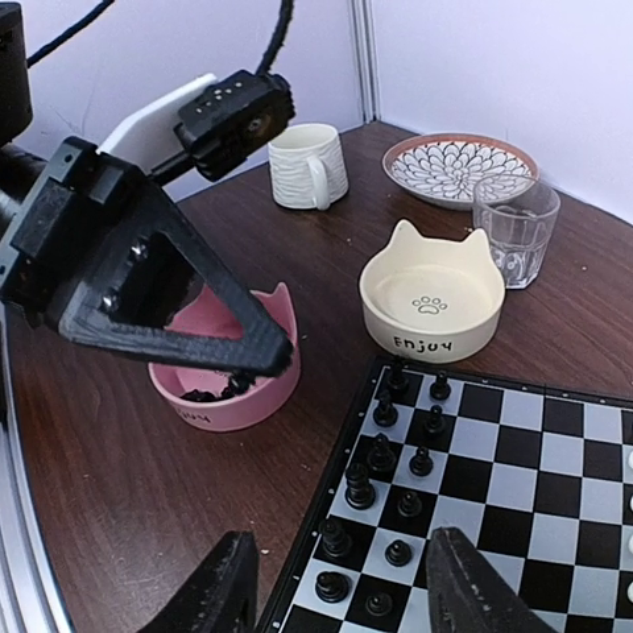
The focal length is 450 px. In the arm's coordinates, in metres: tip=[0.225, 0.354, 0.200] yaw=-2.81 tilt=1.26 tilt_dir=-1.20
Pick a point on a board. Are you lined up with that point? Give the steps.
Board: at (529, 460)
Going straight down, the gripper lands: below the picture
Error right in the picture ≈ 0.109 m
Error up in the picture ≈ 0.105 m
Picture right, in the arm's axes = (cos(yaw), sin(yaw)) = (cos(-2.81), sin(-2.81)) = (-0.946, -0.326)
Picture up, in the arm's axes = (-sin(yaw), cos(yaw)) = (0.326, -0.946)
Move = error right · picture right + error up · picture up = 0.109 · (-0.946, -0.326) + 0.105 · (0.326, -0.946) = (-0.069, -0.135) m
New position = tip + move = (0.225, 0.354) + (-0.069, -0.135) = (0.156, 0.219) m
Length of the move = √((-0.069)² + (-0.135)²) = 0.152 m
Lined up (within 0.02 m)? 0.152 ≥ 0.02, so no
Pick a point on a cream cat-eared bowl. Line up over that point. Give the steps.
Cream cat-eared bowl: at (431, 311)
Going straight down, the gripper lands: below the picture
Error right in the picture ≈ 0.063 m
Error up in the picture ≈ 0.264 m
Picture right, in the arm's axes = (cos(yaw), sin(yaw)) = (cos(-2.81), sin(-2.81)) = (-0.946, -0.326)
Picture up, in the arm's axes = (-sin(yaw), cos(yaw)) = (0.326, -0.946)
Move = error right · picture right + error up · picture up = 0.063 · (-0.946, -0.326) + 0.264 · (0.326, -0.946) = (0.026, -0.270) m
New position = tip + move = (0.225, 0.354) + (0.026, -0.270) = (0.251, 0.084) m
Length of the move = √(0.026² + (-0.270)²) = 0.271 m
Already lined up (within 0.02 m)? 0.271 ≥ 0.02, so no
